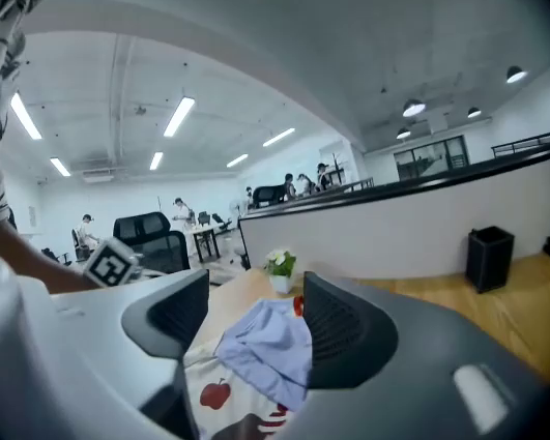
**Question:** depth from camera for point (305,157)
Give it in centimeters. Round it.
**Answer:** 503 cm

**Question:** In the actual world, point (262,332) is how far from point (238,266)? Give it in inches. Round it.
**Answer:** 104 in

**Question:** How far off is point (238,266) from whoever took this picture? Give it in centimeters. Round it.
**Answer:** 282 cm

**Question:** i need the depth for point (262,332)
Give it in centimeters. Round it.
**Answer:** 33 cm

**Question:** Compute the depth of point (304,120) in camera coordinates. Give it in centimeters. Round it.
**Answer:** 452 cm

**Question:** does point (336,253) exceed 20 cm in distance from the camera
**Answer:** yes

